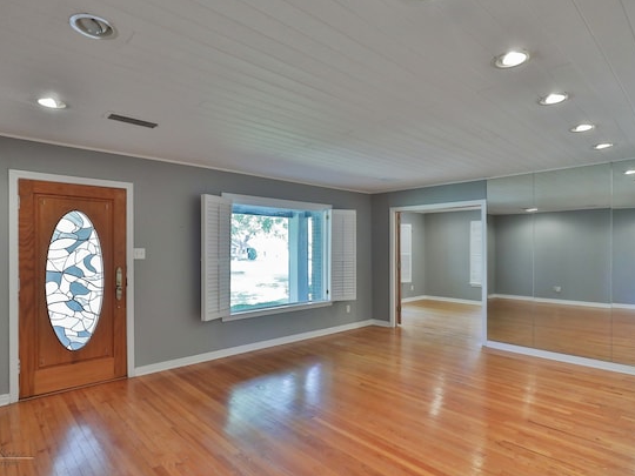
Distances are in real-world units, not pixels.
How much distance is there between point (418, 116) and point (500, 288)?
3.44 meters

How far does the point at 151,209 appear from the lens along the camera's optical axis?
4.19 meters

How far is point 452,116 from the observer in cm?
287

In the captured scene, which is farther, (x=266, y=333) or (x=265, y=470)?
(x=266, y=333)

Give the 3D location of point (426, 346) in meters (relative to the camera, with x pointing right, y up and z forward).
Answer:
(1.55, -1.54, 5.40)

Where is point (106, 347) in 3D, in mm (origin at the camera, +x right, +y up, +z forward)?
(-2188, -1133, 3864)

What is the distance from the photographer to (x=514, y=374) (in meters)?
4.19

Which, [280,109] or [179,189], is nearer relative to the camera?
[280,109]

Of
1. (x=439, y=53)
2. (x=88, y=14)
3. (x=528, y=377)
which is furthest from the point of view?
(x=528, y=377)

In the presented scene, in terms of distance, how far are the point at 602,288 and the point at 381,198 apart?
3436mm

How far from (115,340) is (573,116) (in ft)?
15.2

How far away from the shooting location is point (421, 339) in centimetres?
580

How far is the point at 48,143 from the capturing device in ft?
11.6

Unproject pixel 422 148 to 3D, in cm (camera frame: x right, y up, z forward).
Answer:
(104, 89, 376)

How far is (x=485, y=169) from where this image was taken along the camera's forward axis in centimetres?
482

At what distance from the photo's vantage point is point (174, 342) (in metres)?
4.34

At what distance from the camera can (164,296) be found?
168 inches

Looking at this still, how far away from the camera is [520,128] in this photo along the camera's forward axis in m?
3.17

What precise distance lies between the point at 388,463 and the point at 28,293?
3.39m

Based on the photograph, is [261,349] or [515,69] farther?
[261,349]

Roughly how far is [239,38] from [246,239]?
363 cm

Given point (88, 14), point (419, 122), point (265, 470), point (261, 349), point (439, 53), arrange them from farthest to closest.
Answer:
point (261, 349) → point (419, 122) → point (265, 470) → point (439, 53) → point (88, 14)

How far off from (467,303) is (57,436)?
8.39m
